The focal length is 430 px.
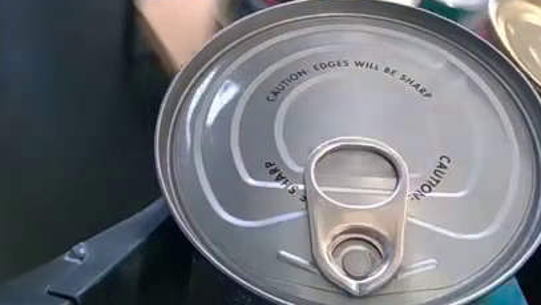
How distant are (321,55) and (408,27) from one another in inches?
0.93

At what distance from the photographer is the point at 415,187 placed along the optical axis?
3.26 inches

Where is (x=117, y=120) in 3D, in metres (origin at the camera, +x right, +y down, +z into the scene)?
(-0.091, -0.019, 0.271)

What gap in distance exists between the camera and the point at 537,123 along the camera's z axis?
3.43 inches

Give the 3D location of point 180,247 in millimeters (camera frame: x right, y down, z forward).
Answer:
(-19, 20, 94)

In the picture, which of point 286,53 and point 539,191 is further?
point 286,53

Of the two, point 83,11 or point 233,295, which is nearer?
point 233,295

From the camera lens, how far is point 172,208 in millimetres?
82

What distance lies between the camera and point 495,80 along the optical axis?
94 mm

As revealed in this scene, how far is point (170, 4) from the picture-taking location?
10.44 inches

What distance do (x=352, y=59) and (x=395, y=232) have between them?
4.3cm

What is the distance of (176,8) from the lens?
0.868 ft

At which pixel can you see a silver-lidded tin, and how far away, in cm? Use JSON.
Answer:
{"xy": [358, 155], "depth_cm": 8.7}

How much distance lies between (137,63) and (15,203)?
4.58 inches

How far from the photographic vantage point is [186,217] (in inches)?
3.30

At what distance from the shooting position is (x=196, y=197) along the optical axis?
0.281 feet

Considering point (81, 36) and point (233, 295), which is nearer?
point (233, 295)

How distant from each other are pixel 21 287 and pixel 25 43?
26.0cm
